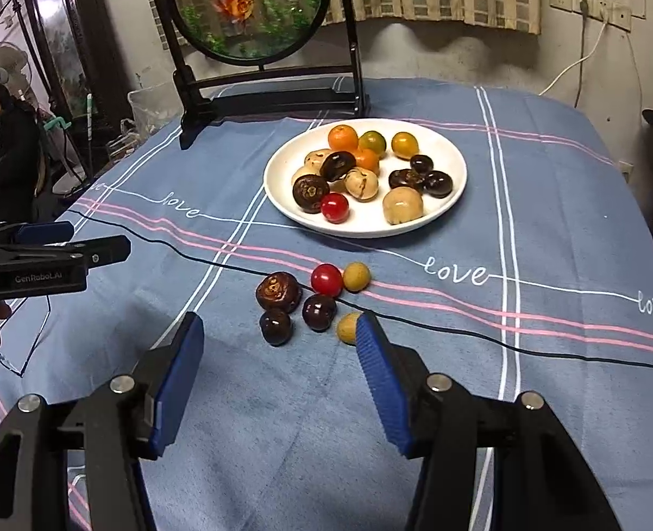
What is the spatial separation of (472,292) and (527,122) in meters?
0.368

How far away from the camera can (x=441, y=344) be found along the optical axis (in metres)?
0.267

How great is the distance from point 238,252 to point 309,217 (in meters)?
0.091

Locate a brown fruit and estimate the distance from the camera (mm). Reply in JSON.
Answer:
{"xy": [279, 291], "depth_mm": 300}

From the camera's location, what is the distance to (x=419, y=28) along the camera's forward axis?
877mm

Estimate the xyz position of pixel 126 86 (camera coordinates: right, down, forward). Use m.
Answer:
(-1.021, -0.926, 1.324)

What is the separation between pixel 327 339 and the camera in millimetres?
289

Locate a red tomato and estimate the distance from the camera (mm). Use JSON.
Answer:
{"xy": [327, 280], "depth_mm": 306}

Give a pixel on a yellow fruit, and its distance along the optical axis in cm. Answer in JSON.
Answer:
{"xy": [346, 329], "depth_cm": 27.4}

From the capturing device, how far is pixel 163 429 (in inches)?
2.71

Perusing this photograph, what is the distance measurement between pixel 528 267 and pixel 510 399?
0.456ft

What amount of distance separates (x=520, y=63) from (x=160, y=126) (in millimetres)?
1375

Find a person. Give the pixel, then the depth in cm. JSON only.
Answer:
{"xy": [9, 140], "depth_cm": 105.8}

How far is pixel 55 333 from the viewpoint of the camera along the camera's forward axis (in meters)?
0.304

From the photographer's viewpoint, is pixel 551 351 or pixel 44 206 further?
pixel 44 206

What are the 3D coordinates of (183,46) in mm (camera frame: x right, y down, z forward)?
(-610, -970, 1149)

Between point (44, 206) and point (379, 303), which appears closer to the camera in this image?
point (379, 303)

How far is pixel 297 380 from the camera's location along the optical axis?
0.264 meters

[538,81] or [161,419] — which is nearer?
[161,419]

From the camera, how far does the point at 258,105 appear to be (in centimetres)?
56.7

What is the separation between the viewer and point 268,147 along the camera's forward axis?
0.517 metres

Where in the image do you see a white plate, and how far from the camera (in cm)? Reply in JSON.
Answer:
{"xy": [445, 151], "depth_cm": 41.1}
